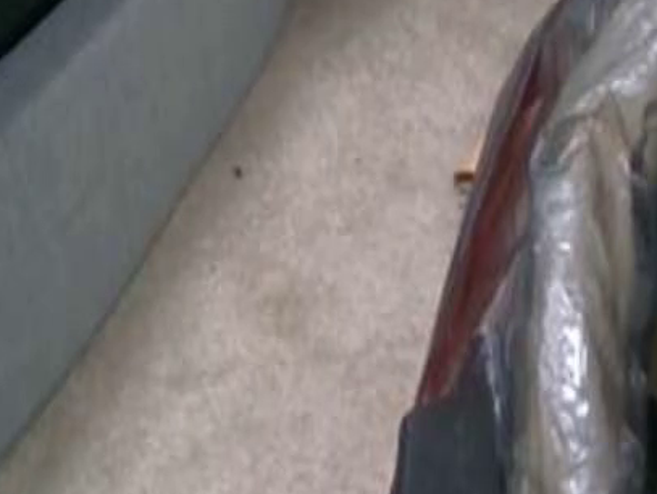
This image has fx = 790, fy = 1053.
Could you estimate how far the point at (292, 231) is from the camera? Roughly is fine.
0.77 meters.

Is the point at (393, 221) more distant from the camera than 0.4 meters? (yes/no)
Yes.

Is the point at (129, 310) at less than 0.3 meters from the camera? (yes/no)
No.

For this image, determine the depth of the point at (315, 265). Roughly is fine.
0.74 meters.

Please report the distance between the lens and the point at (68, 380). Roughly is fine.
0.67 meters.

